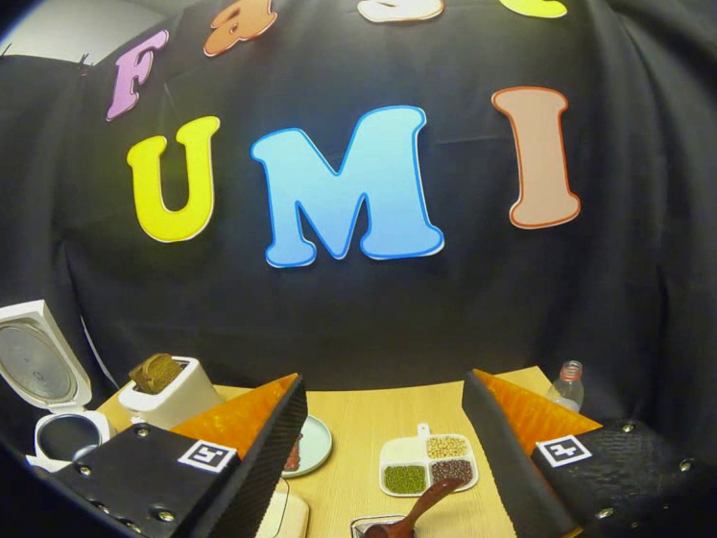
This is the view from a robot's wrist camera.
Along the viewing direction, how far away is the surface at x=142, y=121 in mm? 552
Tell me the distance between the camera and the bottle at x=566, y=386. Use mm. 304
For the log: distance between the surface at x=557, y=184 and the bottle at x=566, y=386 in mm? 379
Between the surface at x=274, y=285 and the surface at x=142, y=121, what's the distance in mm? 603
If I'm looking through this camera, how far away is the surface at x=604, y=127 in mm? 393
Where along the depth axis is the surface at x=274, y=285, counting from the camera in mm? 582
